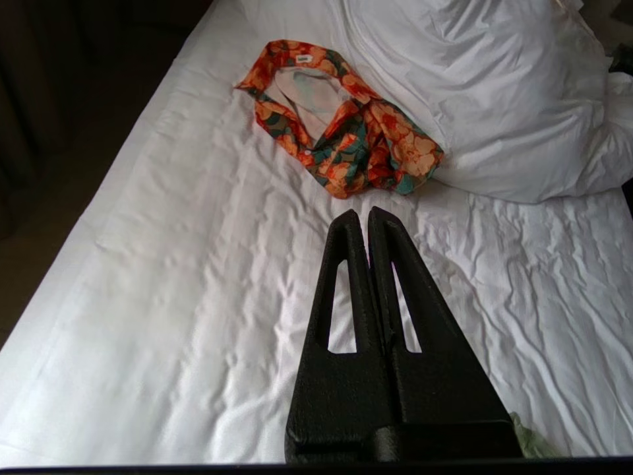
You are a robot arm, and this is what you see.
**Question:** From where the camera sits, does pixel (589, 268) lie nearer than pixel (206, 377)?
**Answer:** No

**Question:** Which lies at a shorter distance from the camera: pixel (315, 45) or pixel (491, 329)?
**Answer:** Pixel (491, 329)

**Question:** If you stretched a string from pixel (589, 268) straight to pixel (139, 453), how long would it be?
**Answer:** Around 0.920 m

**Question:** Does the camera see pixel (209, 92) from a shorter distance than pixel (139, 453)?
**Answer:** No

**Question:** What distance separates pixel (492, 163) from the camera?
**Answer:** Around 0.889 m

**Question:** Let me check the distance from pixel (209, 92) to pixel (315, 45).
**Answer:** Around 0.253 m

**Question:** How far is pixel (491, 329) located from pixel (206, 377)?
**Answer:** Around 0.503 m

